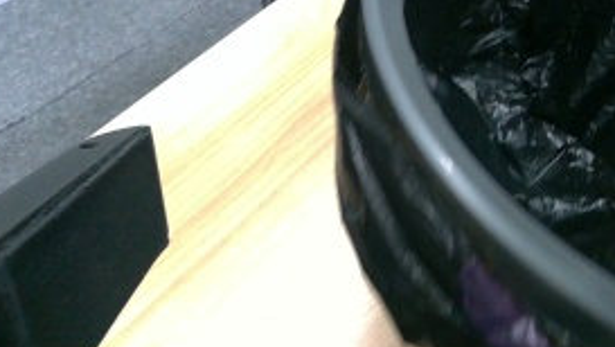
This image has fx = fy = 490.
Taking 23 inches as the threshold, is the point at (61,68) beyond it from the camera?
yes
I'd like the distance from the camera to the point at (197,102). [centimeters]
48.2 centimeters
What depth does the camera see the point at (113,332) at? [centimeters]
39.1 centimeters
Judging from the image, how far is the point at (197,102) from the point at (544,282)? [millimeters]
417 millimeters
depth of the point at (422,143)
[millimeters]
125 millimeters
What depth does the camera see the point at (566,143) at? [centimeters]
23.8 centimeters
